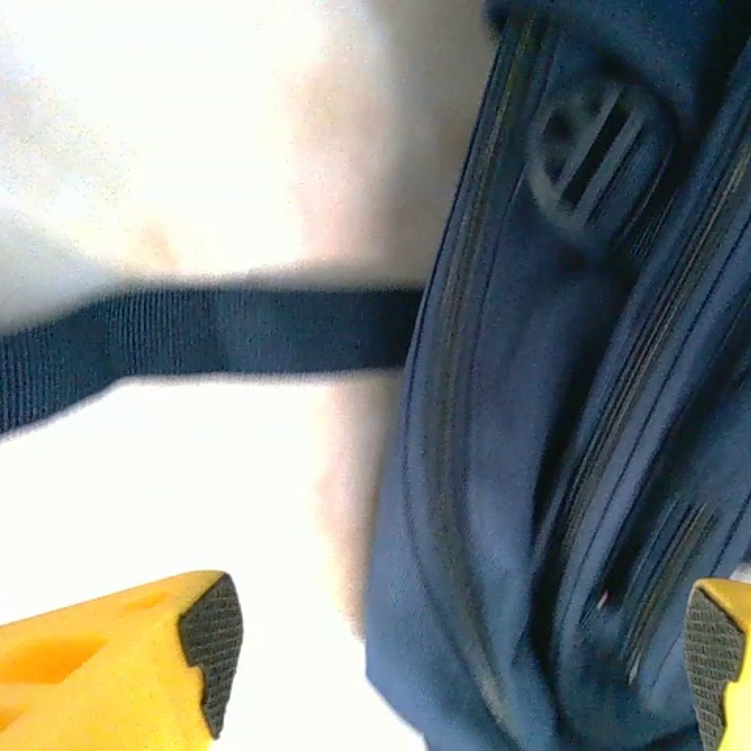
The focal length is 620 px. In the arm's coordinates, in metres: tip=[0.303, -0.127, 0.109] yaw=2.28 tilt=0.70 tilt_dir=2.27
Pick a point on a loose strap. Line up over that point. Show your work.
Loose strap: pixel (186, 337)
Where the gripper would land: (227, 388)
Gap right in the picture ≈ -0.008 m
Gap up in the picture ≈ 0.016 m
Picture right, in the arm's axes = (cos(yaw), sin(yaw)) = (cos(2.28), sin(2.28)) = (-0.651, 0.759)
Picture up, in the arm's axes = (-sin(yaw), cos(yaw)) = (-0.759, -0.651)
Move = gap right · picture right + gap up · picture up = -0.008 · (-0.651, 0.759) + 0.016 · (-0.759, -0.651) = (-0.007, -0.016) m
Goal = tip + move = (0.303, -0.127) + (-0.007, -0.016) = (0.296, -0.143) m
Distance to move = √((-0.007)² + (-0.016)²) = 0.017 m
Lined up before the move (within 0.02 m)? 0.017 < 0.02, so yes
